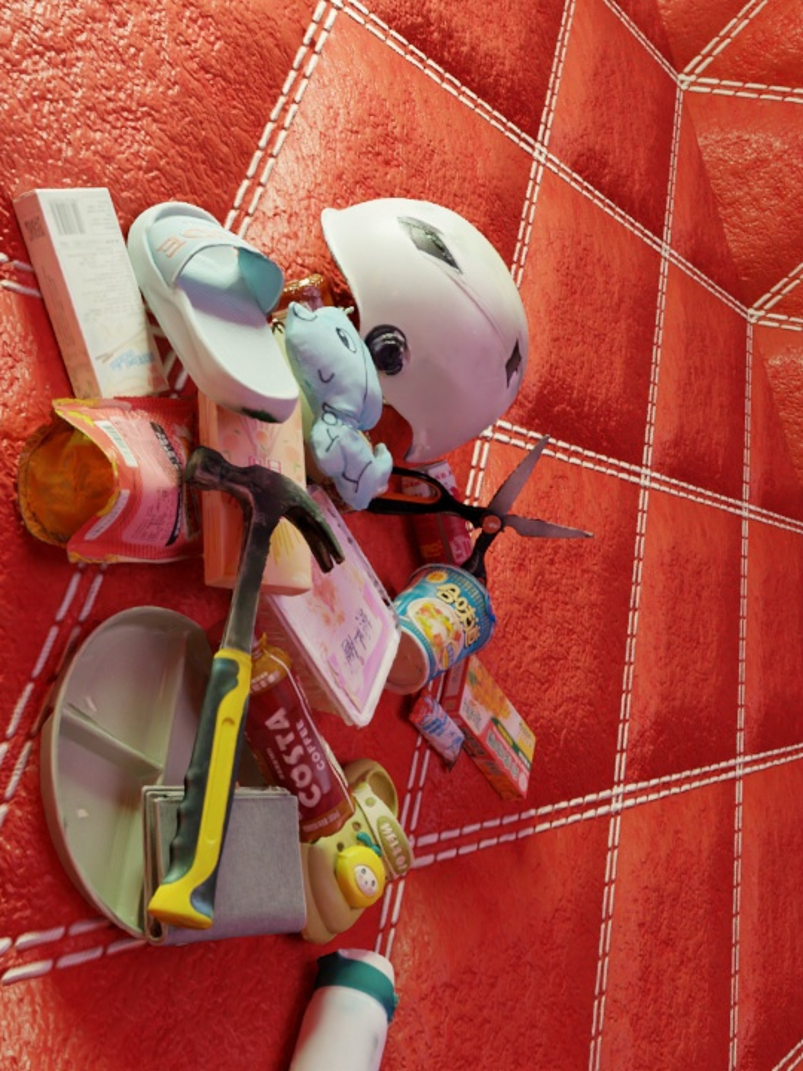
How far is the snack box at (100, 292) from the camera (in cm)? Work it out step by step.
Edges: (58, 188), (123, 397)
Actual size ≈ 15.8 cm
Size in the image = √((123 - 58)² + (397 - 188)²) = 219 px
Focal length ≈ 1360 px
Depth = focal length · actual size / size in the image = 1360 · 15.8 / 219 = 98.1 cm
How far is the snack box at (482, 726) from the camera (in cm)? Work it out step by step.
Edges: (443, 675), (527, 789)
Actual size ≈ 14.4 cm
Size in the image = √((527 - 443)² + (789 - 675)²) = 142 px
Depth = focal length · actual size / size in the image = 1360 · 14.4 / 142 = 137.9 cm
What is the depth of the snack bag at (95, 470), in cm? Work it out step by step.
Edges: (17, 494), (189, 495)
Actual size ≈ 12.2 cm
Size in the image = √((189 - 17)² + (495 - 494)²) = 172 px
Depth = focal length · actual size / size in the image = 1360 · 12.2 / 172 = 96.5 cm
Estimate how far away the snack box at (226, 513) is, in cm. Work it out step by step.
Edges: (202, 393), (213, 587)
Actual size ≈ 14.5 cm
Size in the image = √((213 - 202)² + (587 - 393)²) = 194 px
Depth = focal length · actual size / size in the image = 1360 · 14.5 / 194 = 101.6 cm
